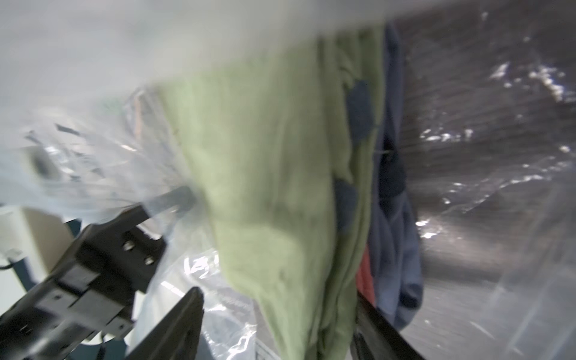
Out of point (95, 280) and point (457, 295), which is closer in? Point (457, 295).
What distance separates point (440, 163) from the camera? Around 9.4 centimetres.
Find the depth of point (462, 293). Around 10.6 centimetres.
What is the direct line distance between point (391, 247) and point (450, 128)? Around 5.7 centimetres.
